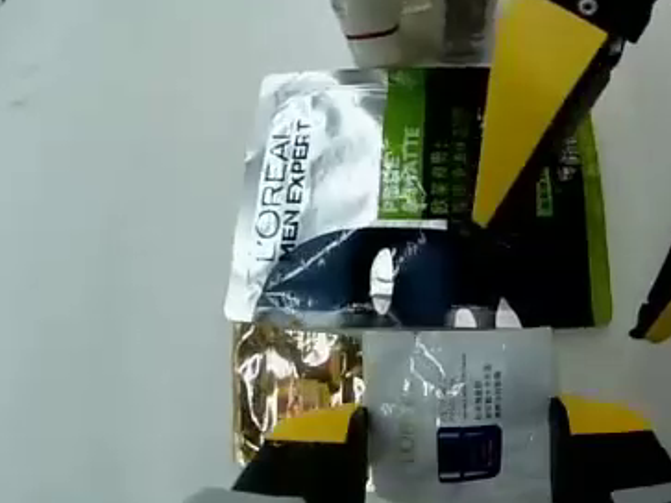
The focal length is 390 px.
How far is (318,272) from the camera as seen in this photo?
0.16 m

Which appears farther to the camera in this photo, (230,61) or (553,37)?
(230,61)

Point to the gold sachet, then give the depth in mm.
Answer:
[280, 378], 154 mm

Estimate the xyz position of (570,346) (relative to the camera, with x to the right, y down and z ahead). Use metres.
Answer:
(0.088, 0.039, 0.128)

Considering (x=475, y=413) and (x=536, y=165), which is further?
(x=475, y=413)

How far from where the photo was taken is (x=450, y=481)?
0.368 feet

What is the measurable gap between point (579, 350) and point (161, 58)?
0.29m

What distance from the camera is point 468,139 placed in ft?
0.50

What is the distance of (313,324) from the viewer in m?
0.15

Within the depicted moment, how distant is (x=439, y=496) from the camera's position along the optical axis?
113 mm

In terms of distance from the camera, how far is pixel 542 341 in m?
0.11

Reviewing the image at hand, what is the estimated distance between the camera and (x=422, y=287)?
0.14 meters

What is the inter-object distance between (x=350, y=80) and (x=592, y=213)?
0.13 m

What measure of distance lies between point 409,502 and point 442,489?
1.3 cm

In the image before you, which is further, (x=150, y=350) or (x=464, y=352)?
(x=150, y=350)

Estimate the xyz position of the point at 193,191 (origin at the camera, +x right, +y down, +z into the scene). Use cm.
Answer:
(-7.3, -2.8, 18.7)

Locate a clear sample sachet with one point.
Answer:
(455, 411)

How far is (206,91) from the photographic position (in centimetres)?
20.1

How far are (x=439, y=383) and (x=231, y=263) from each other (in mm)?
102
